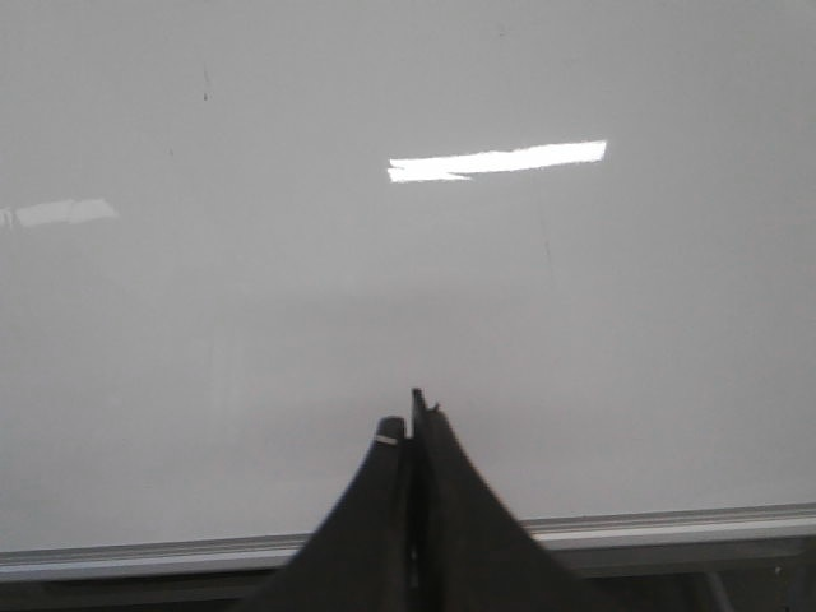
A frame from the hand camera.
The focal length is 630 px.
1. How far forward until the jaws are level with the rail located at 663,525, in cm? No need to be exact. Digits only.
19
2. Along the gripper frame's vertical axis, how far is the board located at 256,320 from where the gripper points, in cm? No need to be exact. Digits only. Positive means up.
-7
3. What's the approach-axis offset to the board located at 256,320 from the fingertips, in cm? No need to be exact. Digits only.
23
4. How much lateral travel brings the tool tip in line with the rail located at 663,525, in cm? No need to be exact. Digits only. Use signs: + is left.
-14
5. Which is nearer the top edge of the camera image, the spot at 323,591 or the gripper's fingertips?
the gripper's fingertips
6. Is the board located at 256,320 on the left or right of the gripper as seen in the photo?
left
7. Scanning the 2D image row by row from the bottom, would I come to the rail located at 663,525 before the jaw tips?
yes
